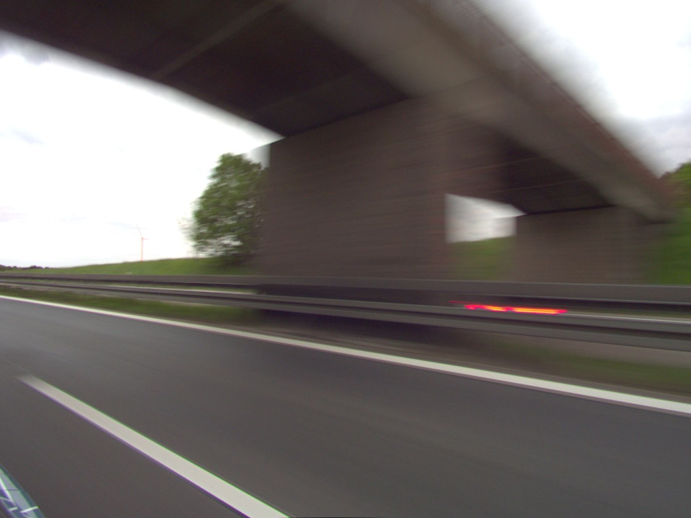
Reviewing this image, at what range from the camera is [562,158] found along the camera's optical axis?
1350cm

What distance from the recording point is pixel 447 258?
7.48 m

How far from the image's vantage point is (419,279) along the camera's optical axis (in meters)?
7.29

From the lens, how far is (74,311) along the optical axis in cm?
1345

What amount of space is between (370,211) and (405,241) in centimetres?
98

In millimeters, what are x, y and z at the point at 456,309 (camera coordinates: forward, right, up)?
(6577, 1685, -740)

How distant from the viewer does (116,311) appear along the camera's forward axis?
13.3m

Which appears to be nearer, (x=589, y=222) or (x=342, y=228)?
(x=342, y=228)

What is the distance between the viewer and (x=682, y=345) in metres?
4.94

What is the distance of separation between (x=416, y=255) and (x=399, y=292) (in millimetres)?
770

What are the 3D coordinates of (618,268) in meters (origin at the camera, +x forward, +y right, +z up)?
(18.25, 11.40, -0.37)

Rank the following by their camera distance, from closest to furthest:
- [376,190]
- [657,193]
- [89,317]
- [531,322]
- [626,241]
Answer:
1. [531,322]
2. [376,190]
3. [89,317]
4. [626,241]
5. [657,193]

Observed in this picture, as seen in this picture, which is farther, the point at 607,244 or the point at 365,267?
the point at 607,244

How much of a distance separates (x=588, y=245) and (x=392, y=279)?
49.2 feet

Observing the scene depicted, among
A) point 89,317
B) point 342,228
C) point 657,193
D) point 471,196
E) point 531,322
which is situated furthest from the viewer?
point 657,193

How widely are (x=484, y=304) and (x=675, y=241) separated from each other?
21415 mm

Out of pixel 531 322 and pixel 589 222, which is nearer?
pixel 531 322

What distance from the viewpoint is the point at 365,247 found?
8.60 m

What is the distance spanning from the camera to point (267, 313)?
33.4 feet

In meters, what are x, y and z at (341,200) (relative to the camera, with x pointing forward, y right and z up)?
(9.04, -0.09, 1.18)

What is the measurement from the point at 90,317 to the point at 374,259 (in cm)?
837

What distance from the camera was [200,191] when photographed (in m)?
43.0

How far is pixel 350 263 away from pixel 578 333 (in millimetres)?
4421
